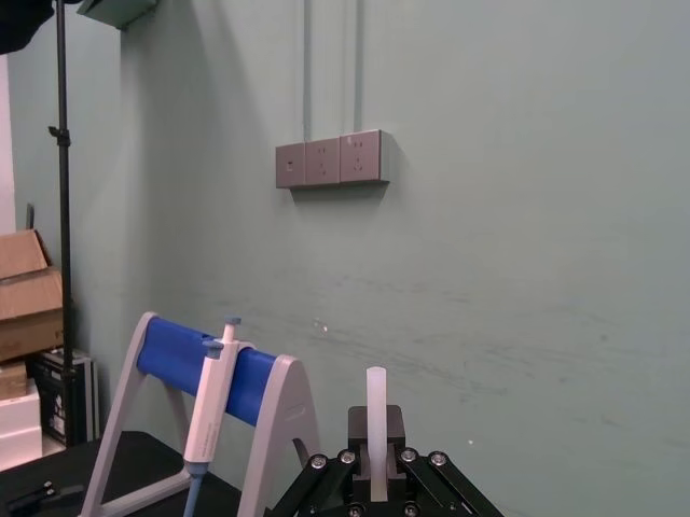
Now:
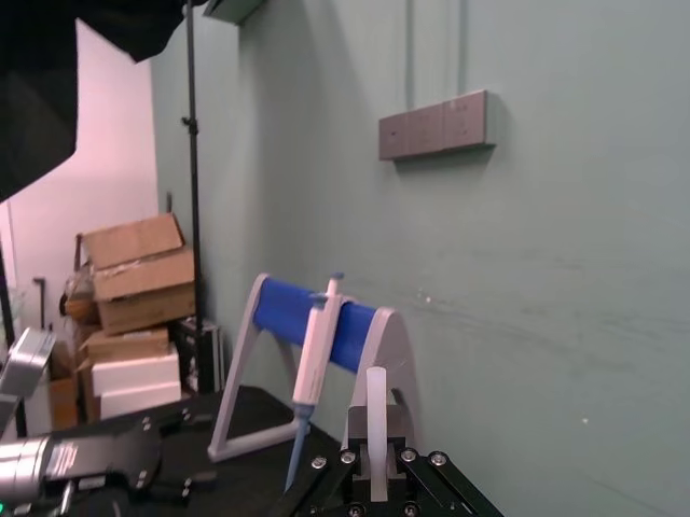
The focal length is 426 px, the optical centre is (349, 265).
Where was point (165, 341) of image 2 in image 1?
[22, 379]
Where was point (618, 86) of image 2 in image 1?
[493, 139]
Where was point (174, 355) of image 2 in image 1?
[33, 395]
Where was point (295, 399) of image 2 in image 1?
[188, 455]
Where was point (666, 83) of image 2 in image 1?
[531, 141]
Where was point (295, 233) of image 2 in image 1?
[185, 257]
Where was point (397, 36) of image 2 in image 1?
[294, 66]
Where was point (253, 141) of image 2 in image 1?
[137, 156]
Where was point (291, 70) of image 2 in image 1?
[182, 86]
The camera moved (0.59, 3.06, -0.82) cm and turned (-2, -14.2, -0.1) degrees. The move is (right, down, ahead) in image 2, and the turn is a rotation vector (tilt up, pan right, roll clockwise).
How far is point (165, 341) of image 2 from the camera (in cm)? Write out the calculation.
In image 1: (22, 379)
Lens distortion: small
Without the rotation = (22, 379) rotated by (2, 14.2, 0.1) degrees = (167, 348)
Parallax in y = 348 - 341 = 7 px, too small to triangulate
Estimated depth ~ 170.2 cm
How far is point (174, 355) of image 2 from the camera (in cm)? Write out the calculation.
In image 1: (33, 395)
Lens distortion: small
Without the rotation = (33, 395) rotated by (2, 14.2, 0.1) degrees = (175, 363)
Parallax in y = 363 - 355 = 8 px, too small to triangulate
Estimated depth ~ 169.9 cm
